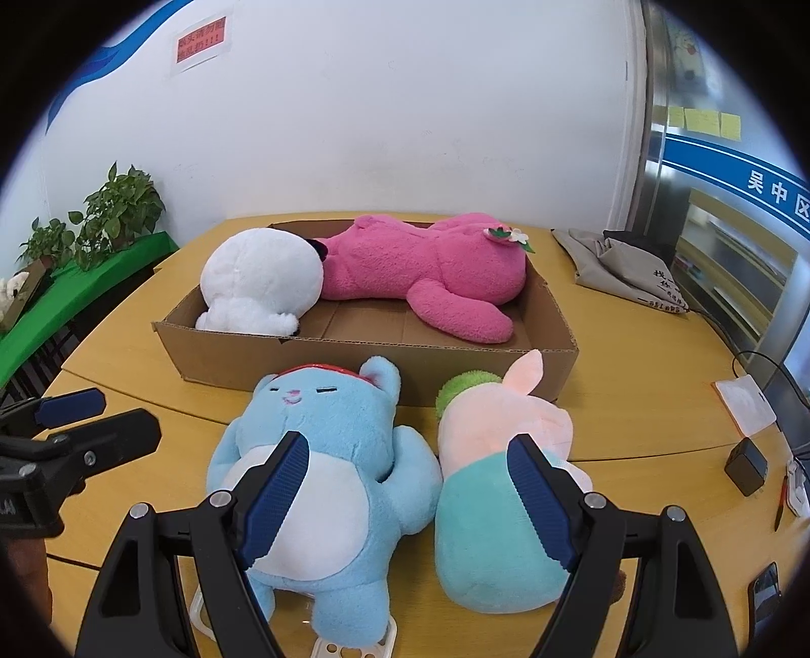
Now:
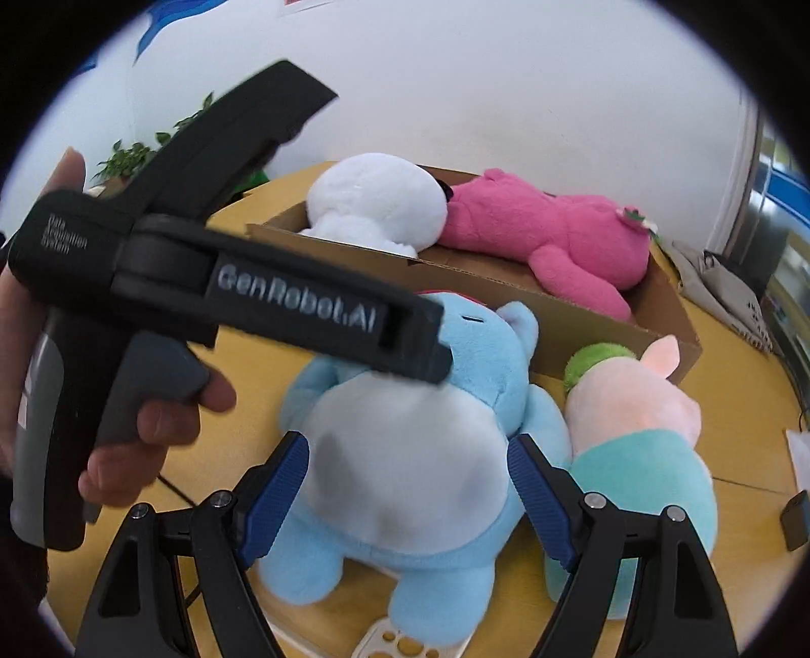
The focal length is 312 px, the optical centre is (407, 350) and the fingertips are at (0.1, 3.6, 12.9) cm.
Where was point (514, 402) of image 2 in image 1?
[372, 451]
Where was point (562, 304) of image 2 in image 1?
[419, 349]
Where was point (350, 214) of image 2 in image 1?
[234, 297]
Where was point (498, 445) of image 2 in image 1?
[359, 490]
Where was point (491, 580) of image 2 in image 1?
[384, 592]
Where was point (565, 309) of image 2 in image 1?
[424, 351]
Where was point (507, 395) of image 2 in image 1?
[361, 448]
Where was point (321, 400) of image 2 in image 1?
[230, 472]
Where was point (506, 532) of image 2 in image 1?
[383, 554]
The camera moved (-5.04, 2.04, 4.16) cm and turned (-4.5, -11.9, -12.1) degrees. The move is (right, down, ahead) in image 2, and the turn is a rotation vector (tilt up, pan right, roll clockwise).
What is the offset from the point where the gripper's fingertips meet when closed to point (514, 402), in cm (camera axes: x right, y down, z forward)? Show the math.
Match in image 1: (372, 451)
Lens distortion: too large to triangulate
Estimated depth ≈ 15.6 cm
Right of the camera ≈ 5.6 cm
Down from the camera ≈ 2.7 cm
From the fingertips = (right, down, depth) − fingertips = (5.6, 2.7, 15.6) − (0.1, 3.6, 12.9) = (5.5, -0.9, 2.7) cm
Between the fingers? no
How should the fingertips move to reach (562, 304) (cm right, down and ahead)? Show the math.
Match in image 1: (419, 349)
Lens distortion: too large to triangulate
Estimated depth ≈ 20.7 cm
Right of the camera ≈ 11.3 cm
Down from the camera ≈ -3.3 cm
From the fingertips = (right, down, depth) − fingertips = (11.3, -3.3, 20.7) − (0.1, 3.6, 12.9) = (11.2, -6.9, 7.8) cm
Between the fingers? no
